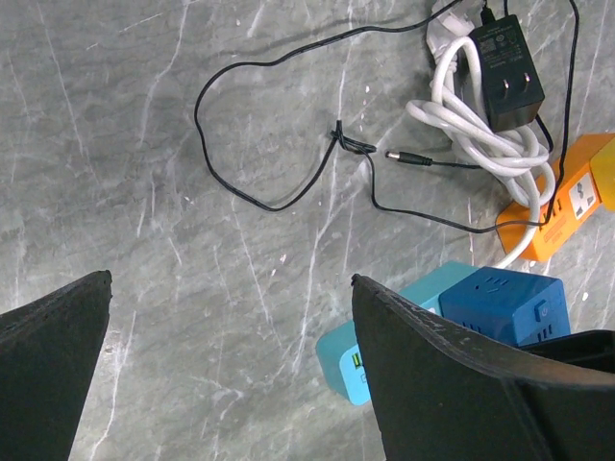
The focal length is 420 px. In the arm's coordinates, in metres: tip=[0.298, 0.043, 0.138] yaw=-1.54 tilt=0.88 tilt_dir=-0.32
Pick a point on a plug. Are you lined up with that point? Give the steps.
Plug: pixel (512, 85)
Spot straight below the gripper: (161, 244)
Gap right in the picture ≈ 0.244 m
Gap up in the picture ≈ 0.116 m
Picture right, in the arm's axes = (cos(yaw), sin(yaw)) = (cos(-1.54), sin(-1.54)) = (0.031, -1.000)
Picture up, in the arm's axes = (-sin(yaw), cos(yaw)) = (1.000, 0.031)
Move = gap right · picture right + gap up · picture up = 0.244 · (0.031, -1.000) + 0.116 · (1.000, 0.031) = (0.124, -0.240) m
Target = tip + move = (0.298, 0.043) + (0.124, -0.240) = (0.422, -0.197) m
Distance to move = √(0.124² + (-0.240)²) = 0.270 m
Lined up (within 0.02 m)? 0.270 ≥ 0.02, so no
